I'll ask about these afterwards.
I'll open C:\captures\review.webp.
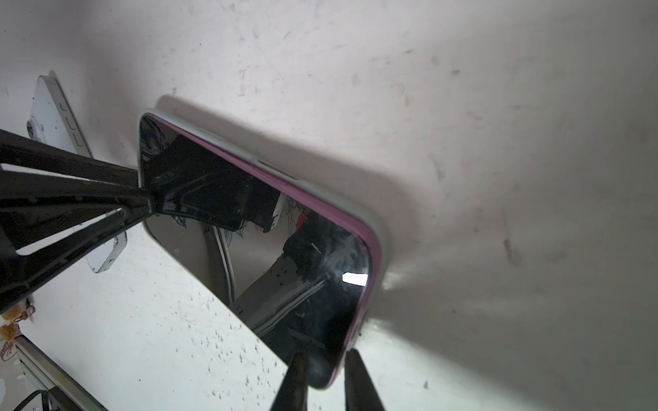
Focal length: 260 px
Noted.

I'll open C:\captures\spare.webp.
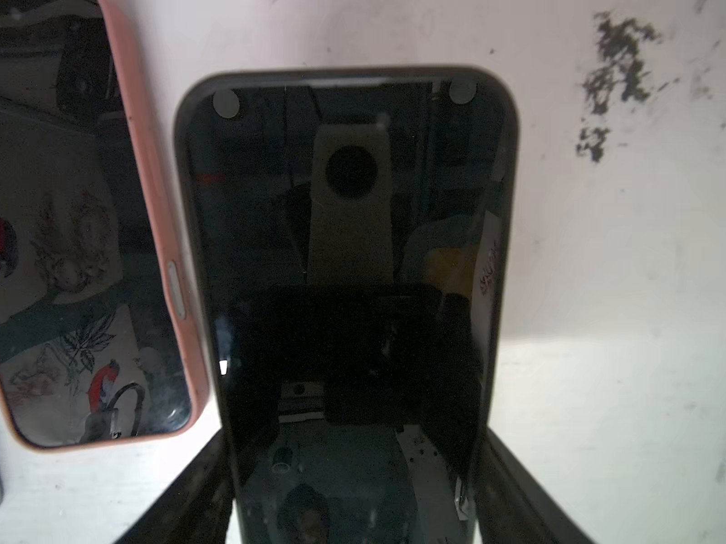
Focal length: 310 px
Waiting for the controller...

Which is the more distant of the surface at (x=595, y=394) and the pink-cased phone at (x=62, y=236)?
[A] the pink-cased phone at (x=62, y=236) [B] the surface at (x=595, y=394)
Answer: B
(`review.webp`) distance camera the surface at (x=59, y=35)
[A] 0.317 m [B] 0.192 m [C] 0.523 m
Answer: B
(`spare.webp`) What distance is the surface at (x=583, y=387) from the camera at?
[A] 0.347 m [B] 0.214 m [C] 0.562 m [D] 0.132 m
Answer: D
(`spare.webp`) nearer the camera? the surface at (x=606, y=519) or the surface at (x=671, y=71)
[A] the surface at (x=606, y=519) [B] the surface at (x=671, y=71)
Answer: B
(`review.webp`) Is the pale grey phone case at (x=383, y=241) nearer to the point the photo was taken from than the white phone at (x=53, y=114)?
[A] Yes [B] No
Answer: A
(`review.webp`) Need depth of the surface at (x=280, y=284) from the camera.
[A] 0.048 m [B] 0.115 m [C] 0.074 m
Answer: B
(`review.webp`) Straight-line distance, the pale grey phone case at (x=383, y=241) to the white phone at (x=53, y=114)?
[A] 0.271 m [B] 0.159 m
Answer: A
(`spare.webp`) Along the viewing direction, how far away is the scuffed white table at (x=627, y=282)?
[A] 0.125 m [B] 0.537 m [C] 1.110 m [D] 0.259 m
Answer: A
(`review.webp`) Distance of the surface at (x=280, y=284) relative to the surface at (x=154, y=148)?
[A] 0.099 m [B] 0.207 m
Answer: A
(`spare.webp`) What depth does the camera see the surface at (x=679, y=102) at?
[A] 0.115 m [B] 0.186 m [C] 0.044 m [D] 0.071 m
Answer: A
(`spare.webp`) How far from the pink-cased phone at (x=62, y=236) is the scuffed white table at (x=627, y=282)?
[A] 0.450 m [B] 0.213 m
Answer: B
